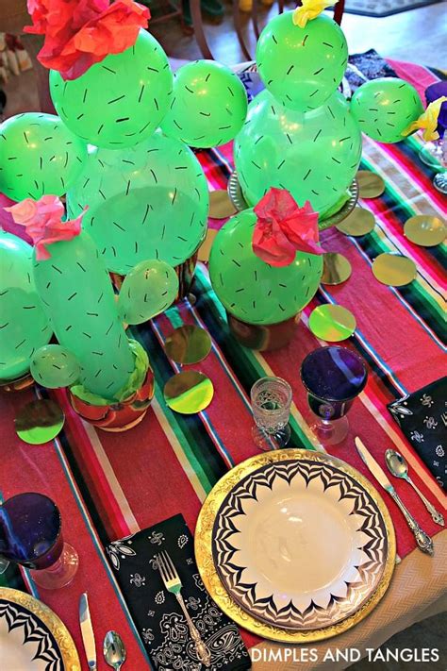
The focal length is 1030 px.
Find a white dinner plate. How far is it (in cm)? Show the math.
Location: (299, 545)
Endpoints: (214, 524), (384, 561)
Size in pixels = √((384 − 214)² + (561 − 524)²) = 174 px
True size ≈ 26.5 cm
Distance from the camera = focal length × true size ÷ size in pixels = 1030 × 26.5 ÷ 174 = 156.9 cm
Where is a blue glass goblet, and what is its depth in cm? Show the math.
Location: (332, 389)
Endpoints: (329, 444), (335, 345)
Size in pixels = √((335 − 329)² + (444 − 345)²) = 99 px
True size ≈ 15.7 cm
Distance from the camera = focal length × true size ÷ size in pixels = 1030 × 15.7 ÷ 99 = 163.3 cm
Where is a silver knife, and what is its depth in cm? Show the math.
Location: (392, 493)
Endpoints: (355, 438), (432, 554)
Size in pixels = √((432 − 355)² + (554 − 438)²) = 139 px
True size ≈ 22.0 cm
Distance from the camera = focal length × true size ÷ size in pixels = 1030 × 22.0 ÷ 139 = 163.0 cm
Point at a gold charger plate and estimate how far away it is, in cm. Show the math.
Location: (213, 574)
Endpoints: (207, 496), (370, 612)
Size in pixels = √((370 − 207)² + (612 − 496)²) = 200 px
True size ≈ 30.1 cm
Distance from the camera = focal length × true size ÷ size in pixels = 1030 × 30.1 ÷ 200 = 155.0 cm
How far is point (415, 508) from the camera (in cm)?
161.5
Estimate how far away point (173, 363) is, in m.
1.823
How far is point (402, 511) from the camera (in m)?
1.607
